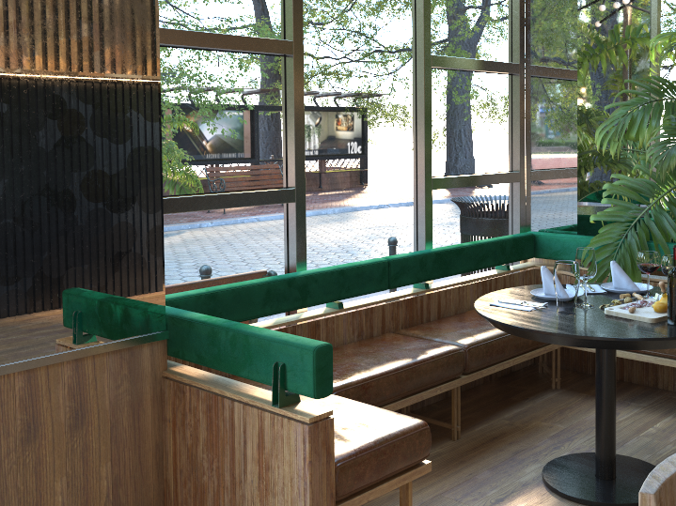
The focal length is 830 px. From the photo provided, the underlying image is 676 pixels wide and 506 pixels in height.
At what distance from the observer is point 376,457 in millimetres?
2800

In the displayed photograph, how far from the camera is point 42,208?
2739mm

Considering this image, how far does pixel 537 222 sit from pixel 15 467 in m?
3.56

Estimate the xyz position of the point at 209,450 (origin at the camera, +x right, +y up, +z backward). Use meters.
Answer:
(-0.43, -0.66, -2.95)

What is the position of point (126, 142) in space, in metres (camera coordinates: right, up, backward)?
(-0.73, 0.39, -2.92)

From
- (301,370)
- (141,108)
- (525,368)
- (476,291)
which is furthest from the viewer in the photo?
(525,368)

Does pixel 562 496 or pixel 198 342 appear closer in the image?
pixel 198 342

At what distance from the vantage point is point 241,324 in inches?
113

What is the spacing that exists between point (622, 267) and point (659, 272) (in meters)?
1.38

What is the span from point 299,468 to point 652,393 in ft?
9.22

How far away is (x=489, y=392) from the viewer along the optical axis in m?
4.80

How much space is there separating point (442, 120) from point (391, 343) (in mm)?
1456

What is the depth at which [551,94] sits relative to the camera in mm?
5161

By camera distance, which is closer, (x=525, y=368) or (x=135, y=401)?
(x=135, y=401)

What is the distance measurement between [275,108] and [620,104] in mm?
2257

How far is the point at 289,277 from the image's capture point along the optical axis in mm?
3824

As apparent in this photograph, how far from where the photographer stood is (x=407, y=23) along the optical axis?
14.8 ft

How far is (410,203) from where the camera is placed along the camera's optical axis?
15.3ft

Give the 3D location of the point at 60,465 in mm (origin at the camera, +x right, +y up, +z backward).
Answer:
(-901, -688, -2881)

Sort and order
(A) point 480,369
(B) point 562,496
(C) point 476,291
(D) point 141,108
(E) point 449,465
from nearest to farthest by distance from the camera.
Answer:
(D) point 141,108
(B) point 562,496
(E) point 449,465
(A) point 480,369
(C) point 476,291

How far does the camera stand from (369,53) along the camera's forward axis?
14.2ft

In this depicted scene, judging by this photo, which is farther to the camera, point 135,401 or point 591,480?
point 591,480

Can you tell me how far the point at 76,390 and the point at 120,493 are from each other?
1.40 ft
